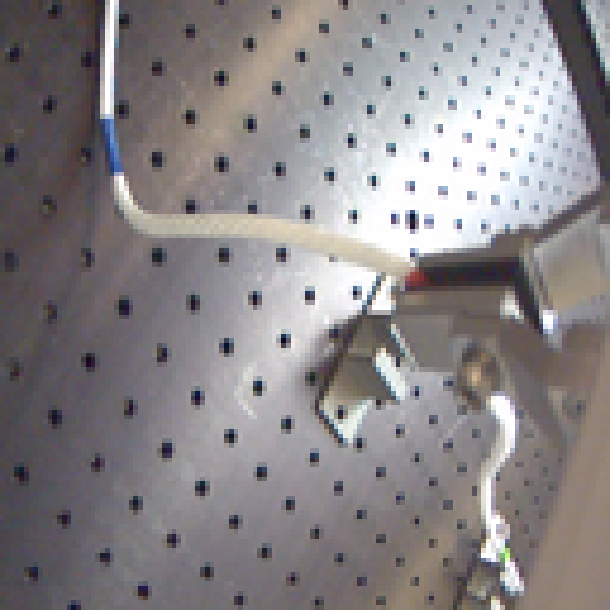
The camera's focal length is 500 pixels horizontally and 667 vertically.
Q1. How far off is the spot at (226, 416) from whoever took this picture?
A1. approximately 25.0cm

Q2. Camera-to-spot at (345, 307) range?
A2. approximately 29.6cm

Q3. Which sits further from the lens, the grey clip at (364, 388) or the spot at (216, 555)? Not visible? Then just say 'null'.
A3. the grey clip at (364, 388)

